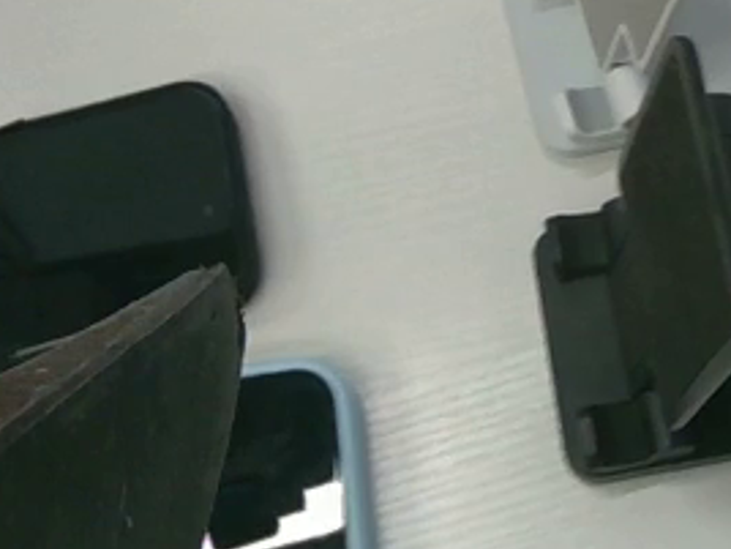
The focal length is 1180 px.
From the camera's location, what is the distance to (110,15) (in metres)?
0.389

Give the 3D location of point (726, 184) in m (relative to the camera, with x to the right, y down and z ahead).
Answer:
(0.070, -0.017, 0.219)

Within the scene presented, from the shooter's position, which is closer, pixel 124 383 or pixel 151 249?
pixel 124 383

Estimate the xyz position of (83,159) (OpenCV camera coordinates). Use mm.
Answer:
(-79, -34, 359)

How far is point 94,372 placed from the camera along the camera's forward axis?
11.3 centimetres

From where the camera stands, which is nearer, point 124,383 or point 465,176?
point 124,383

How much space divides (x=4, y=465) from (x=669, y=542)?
229mm

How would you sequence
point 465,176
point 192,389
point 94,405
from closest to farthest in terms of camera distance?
1. point 94,405
2. point 192,389
3. point 465,176

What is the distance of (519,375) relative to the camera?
31.8 cm

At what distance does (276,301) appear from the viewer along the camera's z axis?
1.117 ft

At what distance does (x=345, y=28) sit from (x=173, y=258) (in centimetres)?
8.9

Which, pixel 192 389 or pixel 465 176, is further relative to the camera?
pixel 465 176

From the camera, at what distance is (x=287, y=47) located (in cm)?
37.1

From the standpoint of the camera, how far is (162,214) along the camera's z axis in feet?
1.139

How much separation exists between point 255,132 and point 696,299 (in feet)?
0.554

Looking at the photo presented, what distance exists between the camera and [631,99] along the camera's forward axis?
315mm

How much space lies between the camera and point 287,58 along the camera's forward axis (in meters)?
0.370

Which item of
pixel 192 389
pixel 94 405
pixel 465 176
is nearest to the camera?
pixel 94 405

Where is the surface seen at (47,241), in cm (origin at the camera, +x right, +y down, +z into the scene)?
(-8.6, -1.0, 35.2)

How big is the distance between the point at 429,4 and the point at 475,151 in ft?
0.180

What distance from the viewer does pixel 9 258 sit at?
35.2 centimetres

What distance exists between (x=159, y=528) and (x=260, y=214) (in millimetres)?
227

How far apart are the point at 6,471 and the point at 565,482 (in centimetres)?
22.6
